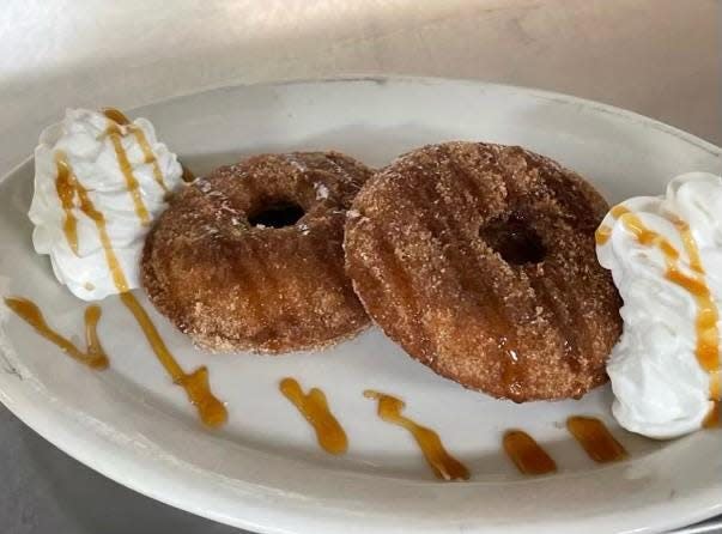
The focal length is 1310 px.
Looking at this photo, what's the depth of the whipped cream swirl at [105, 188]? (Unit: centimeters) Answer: 37.6 centimetres
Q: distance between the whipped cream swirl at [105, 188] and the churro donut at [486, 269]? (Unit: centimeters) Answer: 11.3 centimetres
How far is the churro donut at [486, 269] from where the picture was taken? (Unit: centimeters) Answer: 34.3 centimetres
